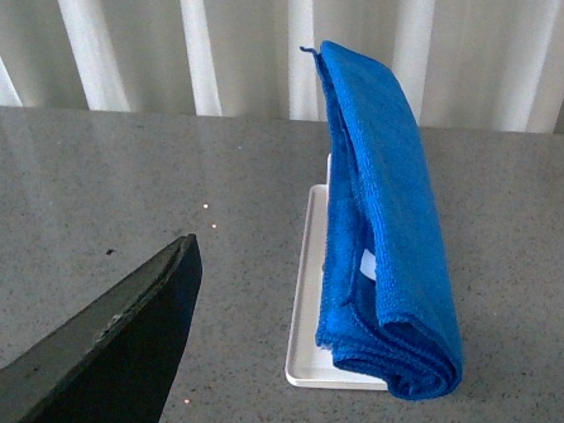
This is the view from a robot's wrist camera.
### the depth at the towel seen at (386,234) (millimeters)?
289

